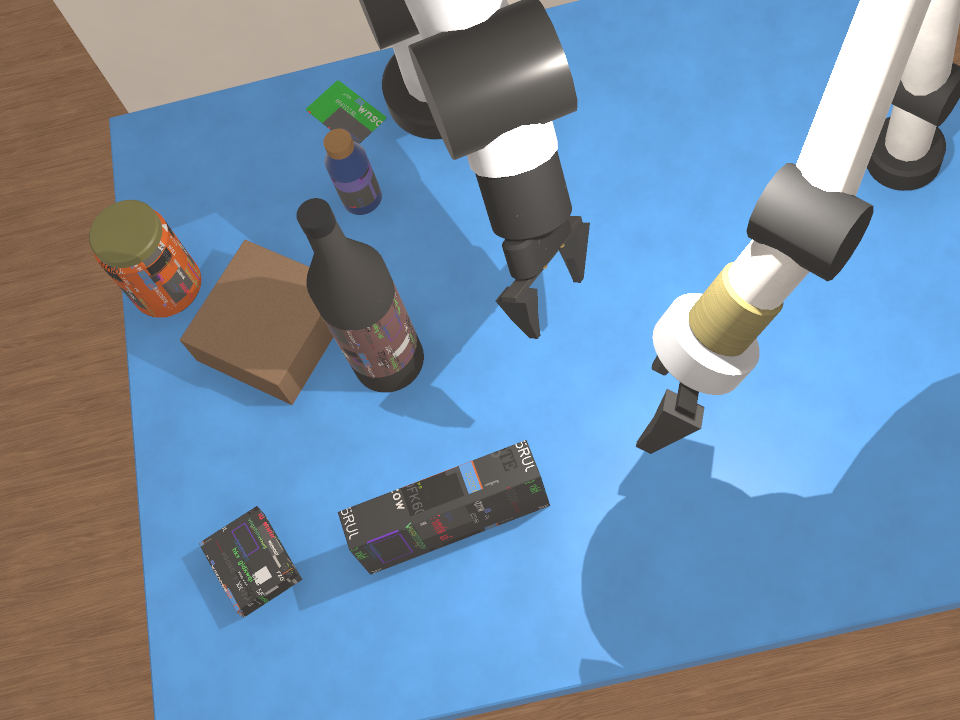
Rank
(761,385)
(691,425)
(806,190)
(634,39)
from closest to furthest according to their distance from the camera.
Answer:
(806,190) < (691,425) < (761,385) < (634,39)

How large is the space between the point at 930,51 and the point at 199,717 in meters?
0.911

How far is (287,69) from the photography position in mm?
1663

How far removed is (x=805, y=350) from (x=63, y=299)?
65.61 inches

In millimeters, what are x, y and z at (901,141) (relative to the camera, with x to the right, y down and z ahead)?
(425, -220, 1303)

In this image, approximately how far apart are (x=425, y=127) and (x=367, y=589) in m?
0.520

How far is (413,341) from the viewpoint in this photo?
1.306m

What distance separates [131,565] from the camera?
2.261m

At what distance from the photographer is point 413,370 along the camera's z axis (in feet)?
4.375

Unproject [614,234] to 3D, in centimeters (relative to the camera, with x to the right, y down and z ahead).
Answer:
(14.4, -13.4, 138.4)

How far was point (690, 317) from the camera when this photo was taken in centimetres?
97.2

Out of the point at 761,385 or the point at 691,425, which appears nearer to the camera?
the point at 691,425

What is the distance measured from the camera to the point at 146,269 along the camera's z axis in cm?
132.9

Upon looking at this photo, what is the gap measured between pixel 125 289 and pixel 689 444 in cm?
61.0

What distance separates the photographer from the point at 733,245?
1.358 m

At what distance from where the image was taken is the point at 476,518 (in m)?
1.230

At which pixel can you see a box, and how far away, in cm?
[250,561], 126.4 cm

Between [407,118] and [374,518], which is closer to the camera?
[374,518]
